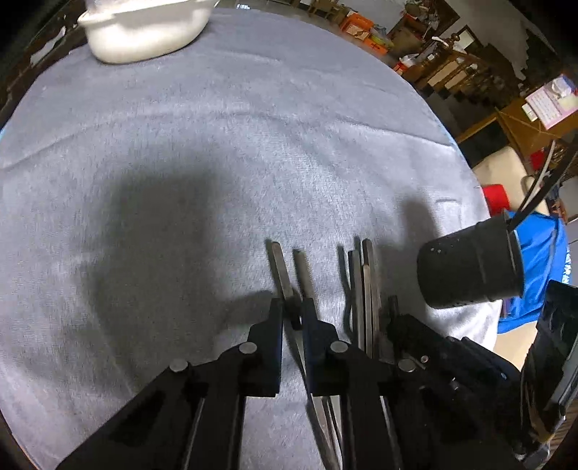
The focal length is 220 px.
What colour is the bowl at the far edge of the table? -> White.
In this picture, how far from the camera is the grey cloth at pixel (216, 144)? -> 14.8 centimetres
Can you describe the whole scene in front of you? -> Your black gripper is reaching over a table covered with a grey cloth, where several thin sticks lie near its fingers. A dark cup lies on the right side of the table, and part of a white bowl shows at the top left. Beyond the table's right edge there is a cluttered background with something bright blue and some wooden-looking furniture.
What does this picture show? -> It shows a black robot gripper over several thin sticks on a grey cloth-covered table, with a dark cup to the right and a white bowl at the top left.
